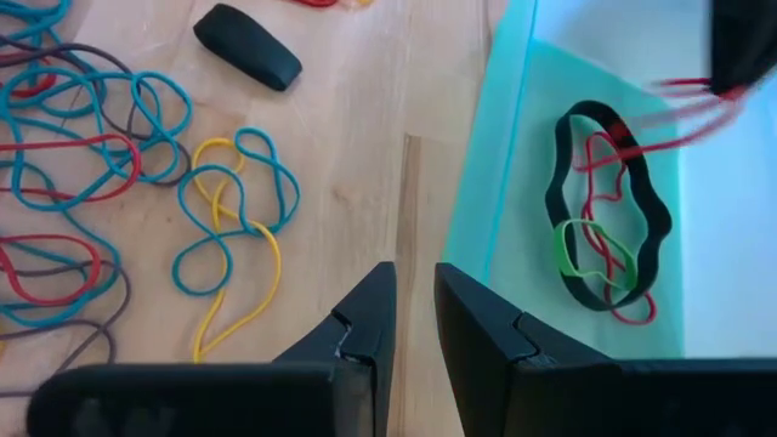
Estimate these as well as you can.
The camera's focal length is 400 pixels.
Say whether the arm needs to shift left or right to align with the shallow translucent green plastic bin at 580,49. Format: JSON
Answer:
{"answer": "right"}
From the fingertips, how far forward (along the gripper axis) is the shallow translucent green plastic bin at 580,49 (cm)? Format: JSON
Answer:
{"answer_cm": 23.2}
